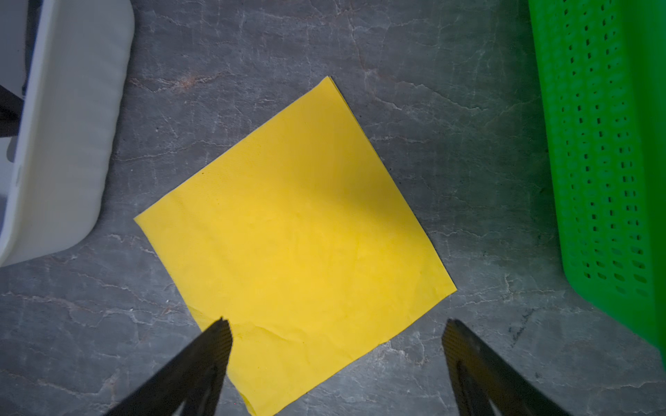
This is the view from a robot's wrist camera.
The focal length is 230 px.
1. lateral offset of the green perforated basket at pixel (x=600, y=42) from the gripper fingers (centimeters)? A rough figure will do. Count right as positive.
15
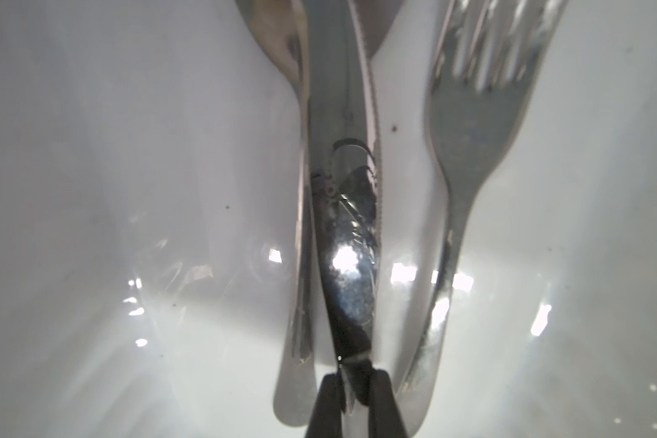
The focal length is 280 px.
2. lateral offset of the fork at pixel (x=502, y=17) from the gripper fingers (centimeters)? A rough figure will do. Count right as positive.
3
